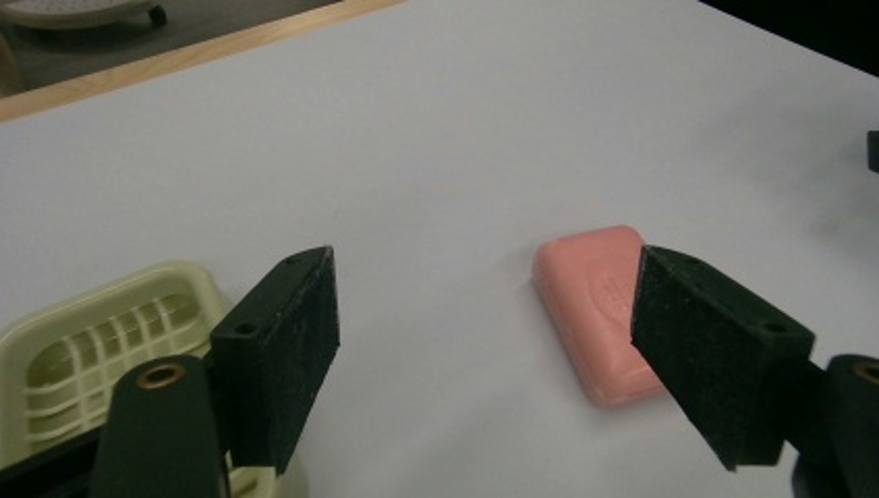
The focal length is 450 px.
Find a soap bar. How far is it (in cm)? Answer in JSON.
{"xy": [583, 262], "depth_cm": 20.4}
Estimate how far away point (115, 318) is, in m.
0.19
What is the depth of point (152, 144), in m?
0.29
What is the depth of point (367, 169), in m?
0.28
